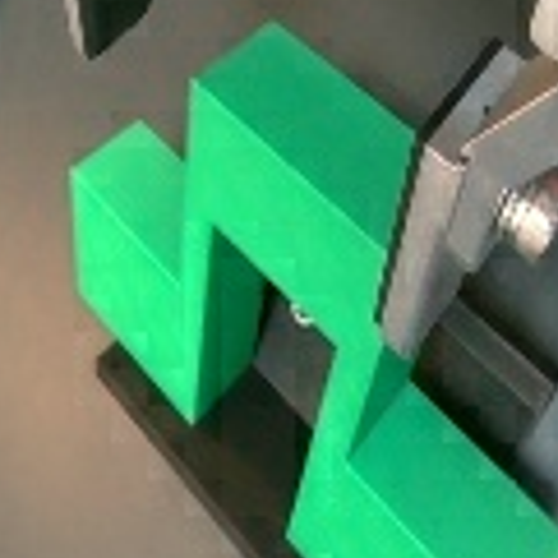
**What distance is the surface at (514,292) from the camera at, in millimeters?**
Somewhere near 229 mm.

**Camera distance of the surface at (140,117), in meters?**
The camera is 0.286 m from the surface at (140,117).

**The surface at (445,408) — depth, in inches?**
Roughly 9.0 in.

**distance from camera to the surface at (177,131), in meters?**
Estimated at 0.279 m.

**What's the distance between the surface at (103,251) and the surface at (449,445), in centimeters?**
Roughly 11.6 cm.

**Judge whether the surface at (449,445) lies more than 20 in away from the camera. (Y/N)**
N

